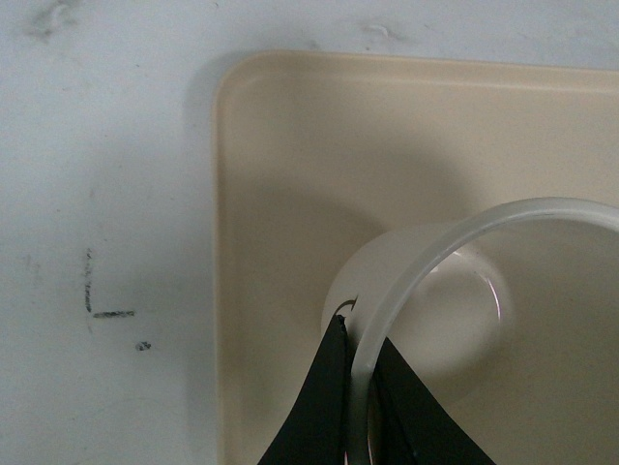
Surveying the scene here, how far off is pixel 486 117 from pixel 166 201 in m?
0.178

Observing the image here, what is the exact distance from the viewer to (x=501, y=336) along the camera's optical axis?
16.1 cm

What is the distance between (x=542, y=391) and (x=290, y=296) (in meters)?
0.105

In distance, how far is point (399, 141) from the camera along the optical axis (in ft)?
0.668

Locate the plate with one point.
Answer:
(290, 145)

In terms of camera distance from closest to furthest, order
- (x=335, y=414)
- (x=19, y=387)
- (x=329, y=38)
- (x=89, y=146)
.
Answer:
(x=335, y=414), (x=19, y=387), (x=89, y=146), (x=329, y=38)

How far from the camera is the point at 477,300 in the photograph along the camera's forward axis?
161mm

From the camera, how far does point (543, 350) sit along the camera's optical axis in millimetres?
147

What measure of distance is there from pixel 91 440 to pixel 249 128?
0.150m

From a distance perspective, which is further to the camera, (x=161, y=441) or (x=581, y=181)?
(x=581, y=181)

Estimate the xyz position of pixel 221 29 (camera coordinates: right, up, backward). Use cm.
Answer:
(-4.6, 11.1, -20.4)

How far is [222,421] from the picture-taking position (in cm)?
15.8

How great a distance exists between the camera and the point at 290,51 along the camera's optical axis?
7.78 inches

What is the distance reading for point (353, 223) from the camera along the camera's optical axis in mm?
188

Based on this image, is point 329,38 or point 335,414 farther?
point 329,38

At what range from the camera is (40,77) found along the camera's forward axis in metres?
0.181

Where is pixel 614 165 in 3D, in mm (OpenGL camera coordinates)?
(179, 43, -224)
